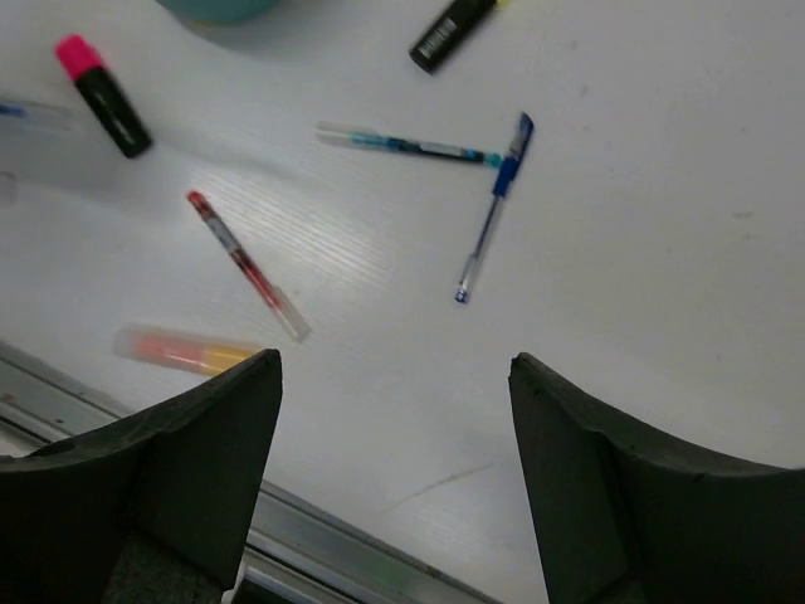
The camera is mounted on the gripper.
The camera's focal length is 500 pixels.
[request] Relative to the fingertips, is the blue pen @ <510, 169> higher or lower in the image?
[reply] higher
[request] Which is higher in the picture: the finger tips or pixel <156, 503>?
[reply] the finger tips
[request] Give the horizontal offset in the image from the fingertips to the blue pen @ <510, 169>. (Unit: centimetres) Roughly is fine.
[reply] right by 8
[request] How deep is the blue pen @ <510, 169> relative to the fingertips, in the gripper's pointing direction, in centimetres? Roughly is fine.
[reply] 23
